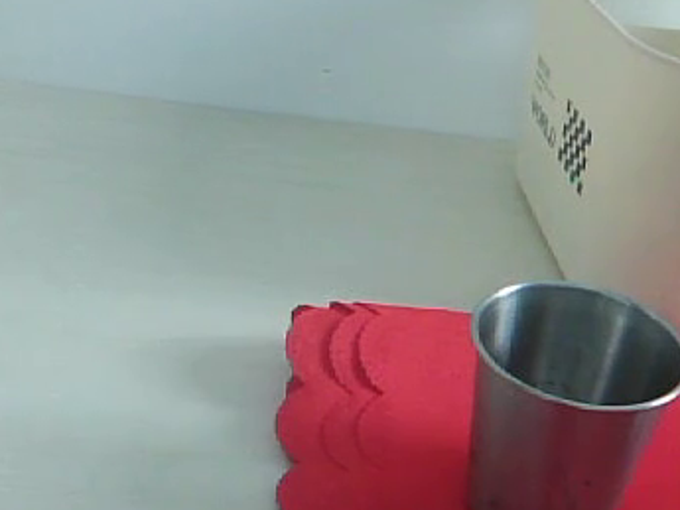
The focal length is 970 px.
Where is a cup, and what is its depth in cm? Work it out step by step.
Location: (584, 369)
Endpoints: (473, 417), (656, 422)
Size in pixels = √((656 - 473)² + (422 - 417)²) = 183 px
True size ≈ 6.2 cm
Distance from the camera = focal length · true size / size in pixels = 970 · 6.2 / 183 = 32.9 cm
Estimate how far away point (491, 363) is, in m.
0.311
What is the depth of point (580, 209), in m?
0.492
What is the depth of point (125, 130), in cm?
59.9
